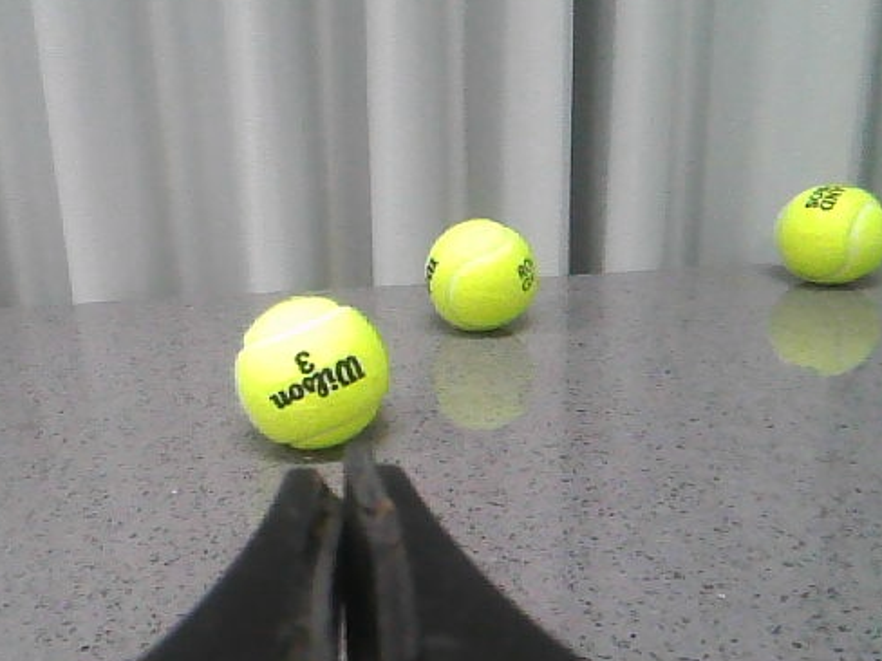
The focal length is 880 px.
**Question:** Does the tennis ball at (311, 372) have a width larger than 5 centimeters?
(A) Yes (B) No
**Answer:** A

